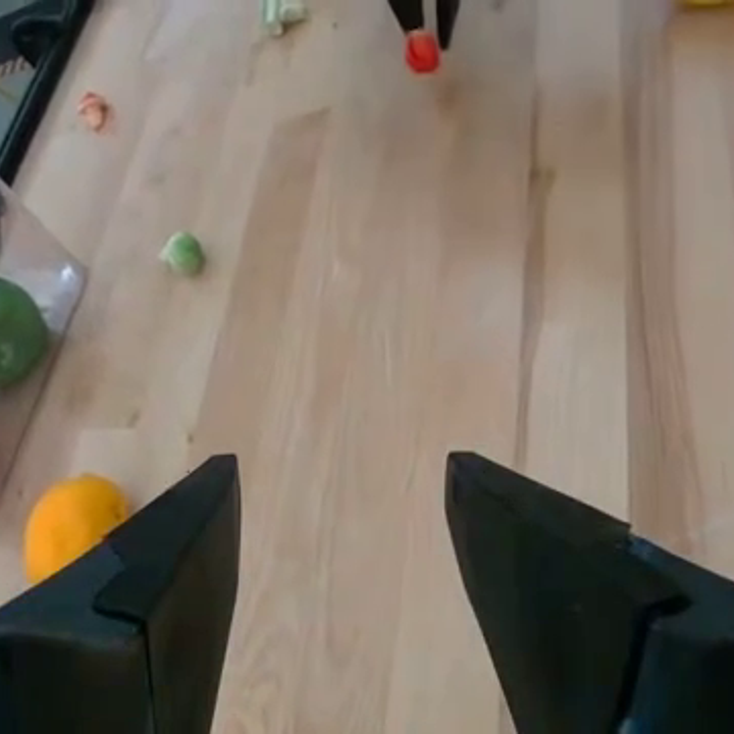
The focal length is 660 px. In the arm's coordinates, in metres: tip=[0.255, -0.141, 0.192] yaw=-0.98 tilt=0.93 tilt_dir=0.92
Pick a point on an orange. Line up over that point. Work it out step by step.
Orange: at (78, 510)
Where the gripper would land: (506, 642)
Gap right in the picture ≈ -0.207 m
Gap up in the picture ≈ 0.074 m
Picture right, in the arm's axes = (cos(yaw), sin(yaw)) = (cos(-0.98), sin(-0.98)) = (0.557, -0.830)
Picture up, in the arm's axes = (-sin(yaw), cos(yaw)) = (0.830, 0.557)
Move = gap right × picture right + gap up × picture up = -0.207 × (0.557, -0.830) + 0.074 × (0.830, 0.557) = (-0.054, 0.213) m
New position = tip + move = (0.255, -0.141) + (-0.054, 0.213) = (0.201, 0.072) m
Distance to move = √((-0.054)² + 0.213²) = 0.220 m
Lined up before the move (within 0.02 m)? 0.220 ≥ 0.02, so no
